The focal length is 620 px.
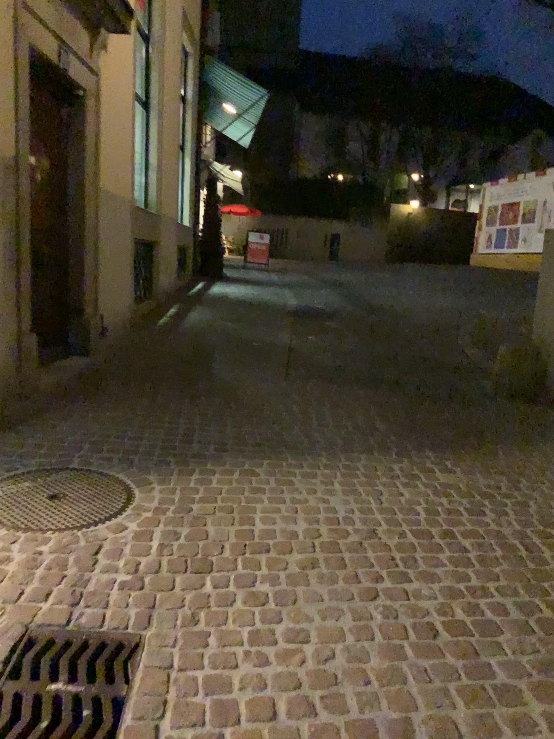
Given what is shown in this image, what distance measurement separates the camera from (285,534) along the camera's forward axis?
8.81ft

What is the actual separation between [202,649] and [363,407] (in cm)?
275

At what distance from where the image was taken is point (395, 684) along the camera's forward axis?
1838 mm

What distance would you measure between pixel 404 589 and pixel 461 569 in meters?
0.30

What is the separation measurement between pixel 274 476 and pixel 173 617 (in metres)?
1.24

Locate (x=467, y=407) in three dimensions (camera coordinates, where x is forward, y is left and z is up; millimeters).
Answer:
(4637, -1444, -344)

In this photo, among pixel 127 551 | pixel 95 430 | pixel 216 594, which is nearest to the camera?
pixel 216 594

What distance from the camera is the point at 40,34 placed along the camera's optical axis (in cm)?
436

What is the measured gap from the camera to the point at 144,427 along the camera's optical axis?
3.89m

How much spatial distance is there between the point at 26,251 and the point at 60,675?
2991 mm

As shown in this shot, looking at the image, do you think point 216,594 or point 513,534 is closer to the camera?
point 216,594

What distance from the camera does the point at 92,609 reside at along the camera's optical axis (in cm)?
214

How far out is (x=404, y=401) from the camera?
470 centimetres

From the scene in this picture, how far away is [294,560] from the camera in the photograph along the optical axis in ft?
8.16

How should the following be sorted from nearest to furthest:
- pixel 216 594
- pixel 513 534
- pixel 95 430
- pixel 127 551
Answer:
pixel 216 594 < pixel 127 551 < pixel 513 534 < pixel 95 430

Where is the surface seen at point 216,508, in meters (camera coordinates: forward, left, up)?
(2.90, 0.28, -0.69)

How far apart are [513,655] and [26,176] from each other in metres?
3.82

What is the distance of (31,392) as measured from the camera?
14.0 feet

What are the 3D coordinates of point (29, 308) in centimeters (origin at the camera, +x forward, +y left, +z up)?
(434, 174, 37)

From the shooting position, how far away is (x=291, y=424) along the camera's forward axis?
4055mm

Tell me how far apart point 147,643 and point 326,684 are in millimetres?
586

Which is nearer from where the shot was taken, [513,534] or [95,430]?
[513,534]

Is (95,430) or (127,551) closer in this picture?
(127,551)
